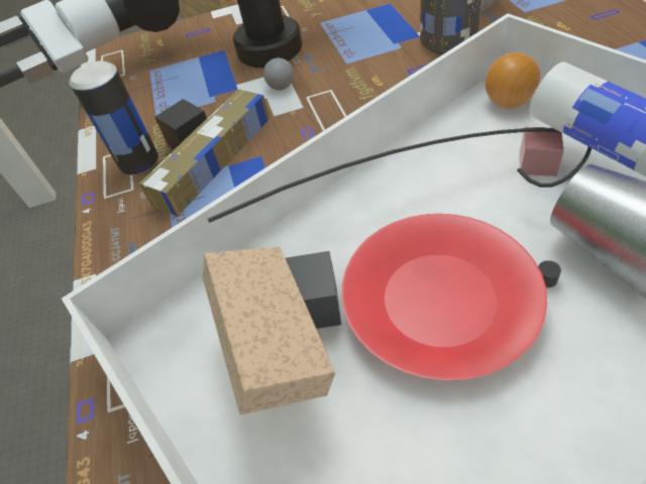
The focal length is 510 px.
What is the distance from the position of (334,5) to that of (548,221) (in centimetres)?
56.8

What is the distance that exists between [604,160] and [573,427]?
308 millimetres

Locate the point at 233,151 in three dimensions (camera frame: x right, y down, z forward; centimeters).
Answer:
(-11.3, -11.4, 64.5)

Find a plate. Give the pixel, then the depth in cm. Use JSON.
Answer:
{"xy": [444, 296], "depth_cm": 46.9}

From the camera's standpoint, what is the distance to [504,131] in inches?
20.99

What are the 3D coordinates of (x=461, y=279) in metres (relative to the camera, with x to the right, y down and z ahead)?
(0.130, 0.035, 0.478)

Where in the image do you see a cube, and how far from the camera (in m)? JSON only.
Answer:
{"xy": [180, 122], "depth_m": 0.635}

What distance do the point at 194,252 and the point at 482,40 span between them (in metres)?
0.43

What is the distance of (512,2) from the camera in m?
0.80

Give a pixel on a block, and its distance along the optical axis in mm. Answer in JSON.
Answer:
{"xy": [541, 152], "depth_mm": 530}

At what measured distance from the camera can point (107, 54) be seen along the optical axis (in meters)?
0.87

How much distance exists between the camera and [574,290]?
0.46m

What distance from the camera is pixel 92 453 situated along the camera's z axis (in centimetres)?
42.6

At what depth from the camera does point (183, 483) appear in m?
0.33

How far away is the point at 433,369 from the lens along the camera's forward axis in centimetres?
41.0

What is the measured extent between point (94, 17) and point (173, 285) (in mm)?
457

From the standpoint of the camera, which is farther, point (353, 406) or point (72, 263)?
point (72, 263)

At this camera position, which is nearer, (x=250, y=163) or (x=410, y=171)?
(x=410, y=171)

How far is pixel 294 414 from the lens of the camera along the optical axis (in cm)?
42.1

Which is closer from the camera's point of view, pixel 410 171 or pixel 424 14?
pixel 410 171
